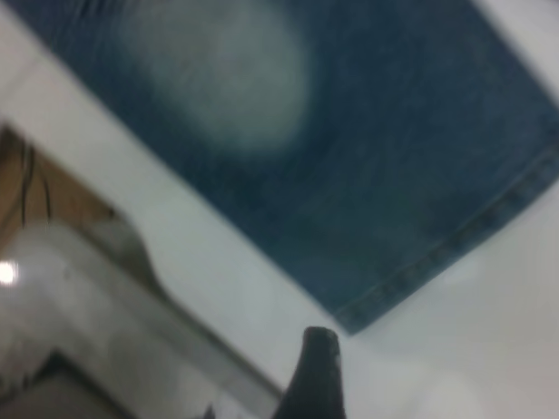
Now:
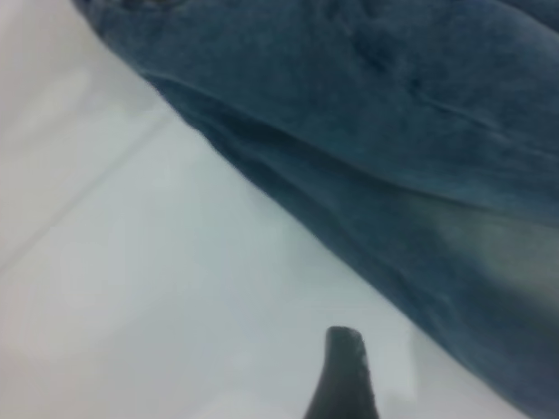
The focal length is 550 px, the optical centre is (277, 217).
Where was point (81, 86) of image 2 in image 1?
out of view
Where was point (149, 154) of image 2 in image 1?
out of view
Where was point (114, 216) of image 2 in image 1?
out of view
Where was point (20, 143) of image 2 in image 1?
out of view
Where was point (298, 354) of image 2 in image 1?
out of view
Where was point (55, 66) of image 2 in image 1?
out of view
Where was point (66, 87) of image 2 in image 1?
out of view
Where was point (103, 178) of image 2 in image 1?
out of view
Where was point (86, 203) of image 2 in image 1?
out of view
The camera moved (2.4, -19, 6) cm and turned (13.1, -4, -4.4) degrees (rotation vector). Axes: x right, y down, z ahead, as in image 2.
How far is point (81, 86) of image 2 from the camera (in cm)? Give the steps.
Match in image 1: out of view, so can't triangulate
Depth by eye ~ 40.0 cm
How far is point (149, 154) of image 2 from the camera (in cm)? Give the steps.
Match in image 1: out of view, so can't triangulate
Depth by eye ~ 37.5 cm
